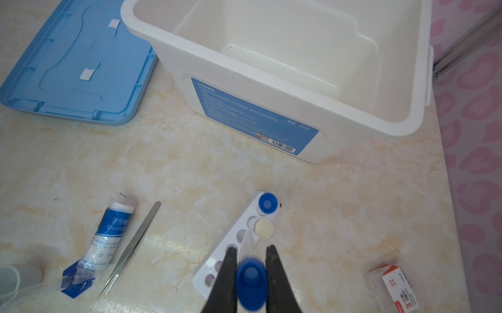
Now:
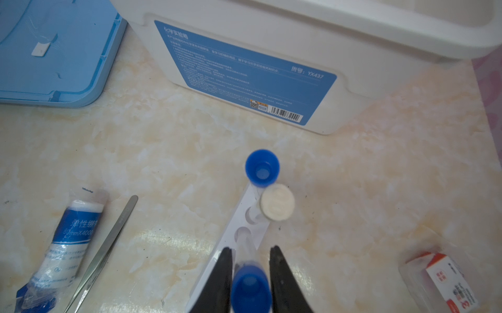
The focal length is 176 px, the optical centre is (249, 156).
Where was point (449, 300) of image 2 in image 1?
[397, 302]
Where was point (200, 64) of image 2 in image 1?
[219, 106]
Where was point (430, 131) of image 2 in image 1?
[398, 166]
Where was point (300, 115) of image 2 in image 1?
[294, 148]
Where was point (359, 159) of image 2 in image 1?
[339, 185]
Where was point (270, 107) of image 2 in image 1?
[270, 140]
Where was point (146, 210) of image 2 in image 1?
[167, 214]
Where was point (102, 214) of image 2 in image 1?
[132, 214]
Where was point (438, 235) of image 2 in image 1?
[396, 251]
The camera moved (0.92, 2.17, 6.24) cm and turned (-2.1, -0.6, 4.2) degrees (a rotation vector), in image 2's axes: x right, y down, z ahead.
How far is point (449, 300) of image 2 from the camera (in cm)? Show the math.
Same point in image 1: (397, 302)
Lens distortion: small, but non-square pixels can throw off triangulation
Depth ≈ 18.6 cm
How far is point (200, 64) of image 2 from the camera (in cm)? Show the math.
Same point in image 1: (219, 106)
Lens distortion: small, but non-square pixels can throw off triangulation
Depth ≈ 20.2 cm
